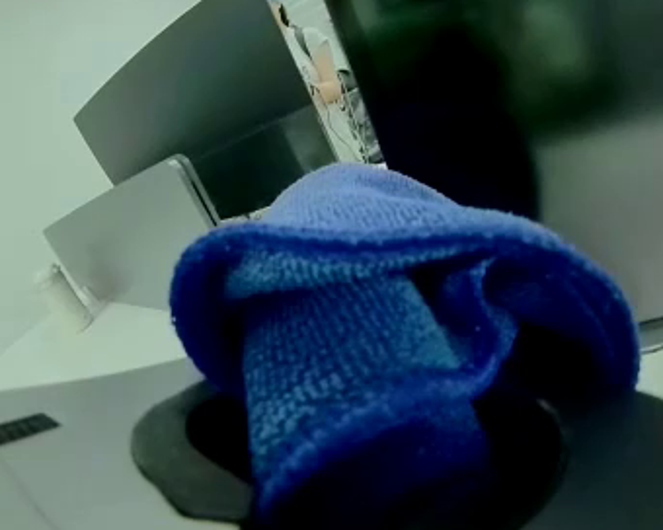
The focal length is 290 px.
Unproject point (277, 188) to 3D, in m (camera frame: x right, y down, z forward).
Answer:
(-0.097, -0.135, 0.510)

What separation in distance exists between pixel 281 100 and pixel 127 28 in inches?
92.58

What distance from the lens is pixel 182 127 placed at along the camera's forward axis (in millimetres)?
481

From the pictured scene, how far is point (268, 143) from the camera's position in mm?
454

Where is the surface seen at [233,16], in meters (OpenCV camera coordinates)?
(-0.152, -0.349, 0.319)

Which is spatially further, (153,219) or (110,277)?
(110,277)

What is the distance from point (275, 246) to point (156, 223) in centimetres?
38.0

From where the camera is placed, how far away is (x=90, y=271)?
0.66 meters

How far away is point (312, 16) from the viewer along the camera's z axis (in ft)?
8.01

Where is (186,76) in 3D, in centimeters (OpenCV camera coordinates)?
(-25.5, -30.5, 40.6)

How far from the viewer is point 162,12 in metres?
1.72

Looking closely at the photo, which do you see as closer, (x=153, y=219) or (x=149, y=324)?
(x=153, y=219)

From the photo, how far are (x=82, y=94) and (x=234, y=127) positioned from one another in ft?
6.12

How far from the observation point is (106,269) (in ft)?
1.94

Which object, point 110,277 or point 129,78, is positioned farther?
point 110,277

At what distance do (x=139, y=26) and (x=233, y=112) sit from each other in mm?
2336

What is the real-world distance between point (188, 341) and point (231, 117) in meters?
0.47

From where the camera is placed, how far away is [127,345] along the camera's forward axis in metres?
0.55

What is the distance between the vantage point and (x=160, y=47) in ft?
1.24

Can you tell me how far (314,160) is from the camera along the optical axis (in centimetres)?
45.2

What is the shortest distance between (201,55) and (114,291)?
0.60 m
